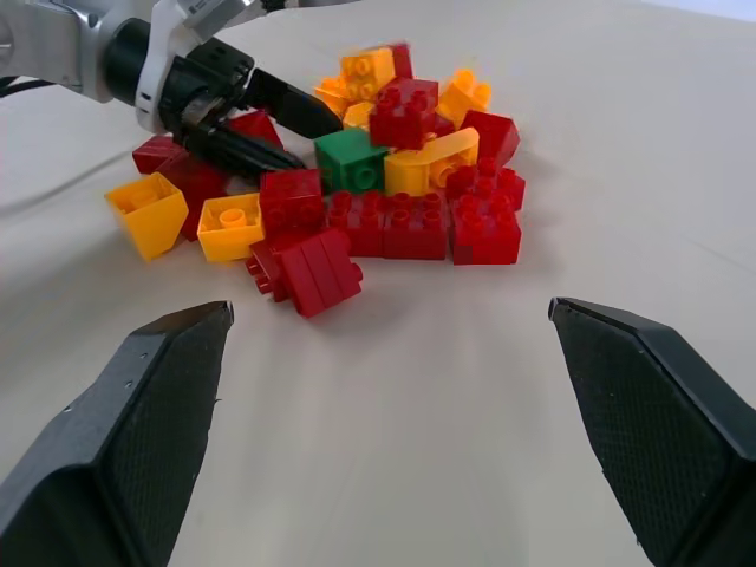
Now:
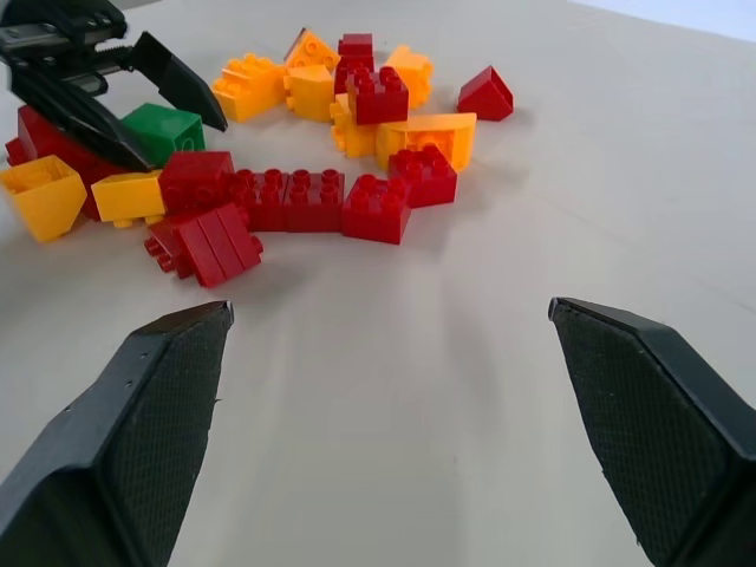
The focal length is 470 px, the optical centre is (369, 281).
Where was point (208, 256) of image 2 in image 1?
[309, 282]
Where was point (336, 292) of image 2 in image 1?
[439, 325]
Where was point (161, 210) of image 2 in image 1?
[259, 231]
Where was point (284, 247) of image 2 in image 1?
[383, 275]
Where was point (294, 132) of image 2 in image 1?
hidden
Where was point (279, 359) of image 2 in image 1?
[380, 397]
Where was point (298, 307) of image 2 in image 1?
[398, 340]
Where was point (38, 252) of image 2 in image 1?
[140, 268]
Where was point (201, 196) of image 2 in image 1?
[300, 218]
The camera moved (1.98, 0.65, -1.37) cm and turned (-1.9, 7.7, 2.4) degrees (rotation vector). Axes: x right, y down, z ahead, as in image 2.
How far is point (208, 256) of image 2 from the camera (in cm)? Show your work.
Match in image 1: (309, 282)
Lens distortion: small
Corrected for the turn = (309, 282) rotated by (1.9, -7.7, -2.4) degrees = (243, 270)
Shift in x = 243 - 208 = 35 px
Pixels from centre = 243 - 369 = -126 px
Depth = (focal length · move right - pixels from centre · move ahead) / shift = (470 · 1.98 - (-126) · (-1.37)) / 35 = (930.6 - 172.62) / 35 = 757.98 / 35 = 21.7 cm
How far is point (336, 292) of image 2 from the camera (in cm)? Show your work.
Match in image 1: (439, 325)
Lens distortion: small
Corrected for the turn = (439, 325) rotated by (1.9, -7.7, -2.4) degrees = (377, 307)
Shift in x = 377 - 336 = 41 px
Pixels from centre = 377 - 369 = 8 px
Depth = (focal length · move right - pixels from centre · move ahead) / shift = (470 · 1.98 - 8 · (-1.37)) / 41 = (930.6 - (-10.96)) / 41 = 941.56 / 41 = 23.0 cm
